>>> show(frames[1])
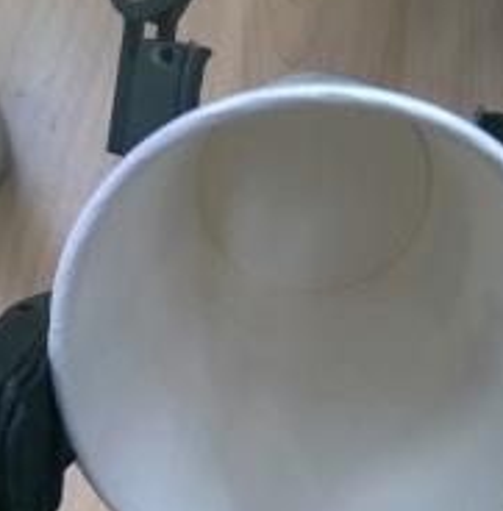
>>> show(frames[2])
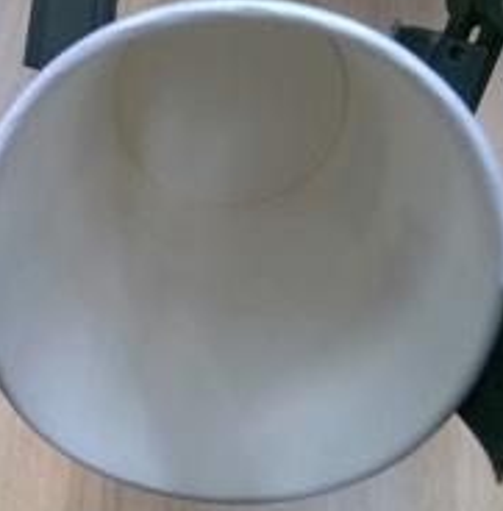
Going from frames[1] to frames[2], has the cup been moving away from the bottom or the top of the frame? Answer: the bottom
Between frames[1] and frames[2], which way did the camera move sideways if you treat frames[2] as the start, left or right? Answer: left
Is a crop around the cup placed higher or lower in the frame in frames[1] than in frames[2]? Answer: lower
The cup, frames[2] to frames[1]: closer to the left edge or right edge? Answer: right edge
